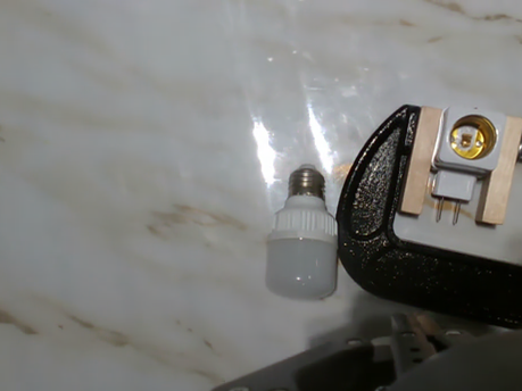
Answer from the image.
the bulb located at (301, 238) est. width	0.045 meters
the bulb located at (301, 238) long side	0.096 meters
